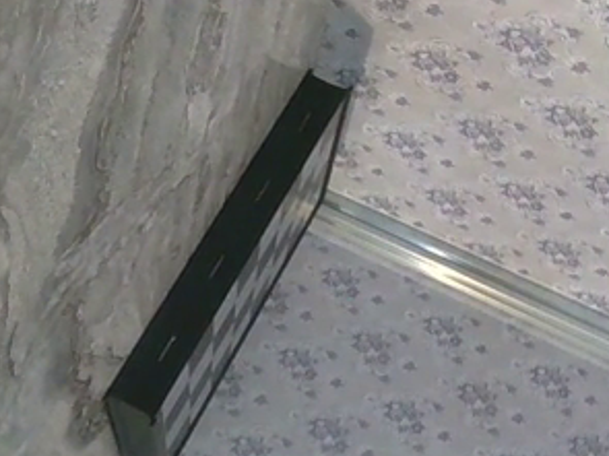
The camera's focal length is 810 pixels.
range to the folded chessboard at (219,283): 62.5 centimetres
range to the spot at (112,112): 38.3 centimetres
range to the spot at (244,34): 53.1 centimetres
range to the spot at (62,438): 52.0 centimetres
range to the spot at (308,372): 89.9 centimetres
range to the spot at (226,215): 65.8 centimetres
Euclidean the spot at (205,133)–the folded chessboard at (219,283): 13.7 centimetres
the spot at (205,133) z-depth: 53.6 centimetres
